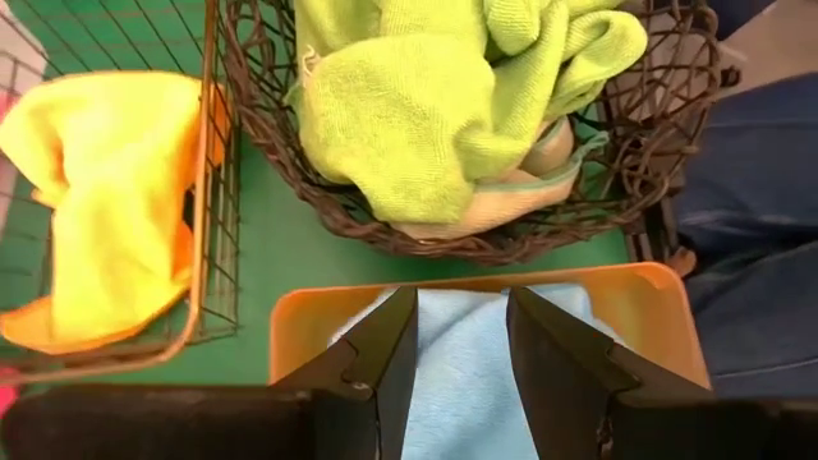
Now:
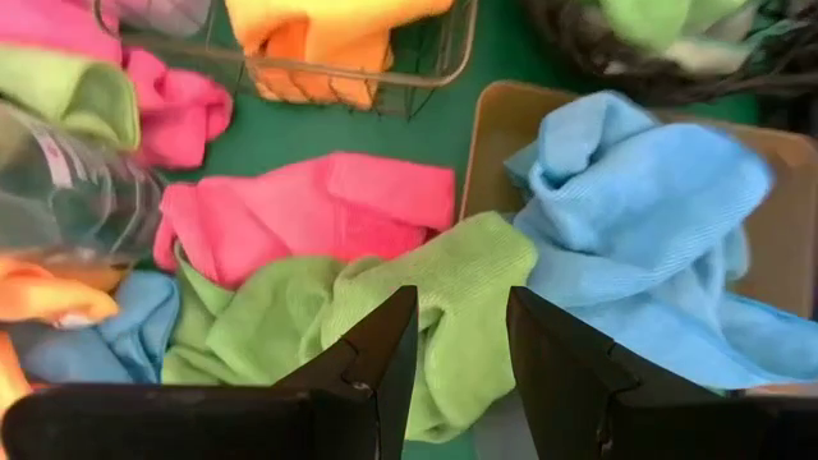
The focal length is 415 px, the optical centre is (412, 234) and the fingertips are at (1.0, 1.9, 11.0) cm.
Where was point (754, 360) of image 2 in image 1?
out of view
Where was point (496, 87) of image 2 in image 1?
[292, 296]
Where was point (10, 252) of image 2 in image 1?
out of view
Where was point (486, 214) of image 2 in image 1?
out of view
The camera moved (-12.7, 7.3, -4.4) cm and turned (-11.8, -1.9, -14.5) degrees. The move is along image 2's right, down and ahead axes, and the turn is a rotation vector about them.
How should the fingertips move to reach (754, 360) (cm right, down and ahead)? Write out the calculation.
Same point in image 1: out of view, so can't triangulate
Estimated depth: about 26.0 cm
Right of the camera: about 21.7 cm
Down from the camera: about 8.1 cm
Offset = (right, down, depth) - fingertips = (21.7, 8.1, 26.0) - (1.0, 1.9, 11.0) = (20.7, 6.2, 15.0) cm
If I closed now, would that point be between the fingertips? no
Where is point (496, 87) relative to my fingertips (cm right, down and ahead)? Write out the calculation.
Same point in image 1: (292, 296)
Lens distortion: small
With the camera's turn undone = (292, 296) rotated by (11.8, 1.9, 14.5) degrees = (306, 181)
Shift in x = 306 - 496 = -190 px
Pixels from centre = 306 - 412 = -106 px
Depth = (focal length * move right - pixels from centre * move ahead) / shift = (415 * (-12.7) - (-106) * (-4.4)) / (-190) = (-5270.5 - 466.4) / (-190) = -5736.9 / (-190) = 30.2 cm
Right of the camera = (x - centre x) * depth / focal length = (496 - 412) * 30.2 / 415 = 6.1 cm
Down from the camera = (y - centre y) * depth / focal length = (87 - 234) * 30.2 / 415 = -10.7 cm
Offset = (right, down, depth) - fingertips = (6.1, -10.7, 30.2) - (1.0, 1.9, 11.0) = (5.1, -12.6, 19.2) cm
If I closed now, would that point be between the fingertips? no
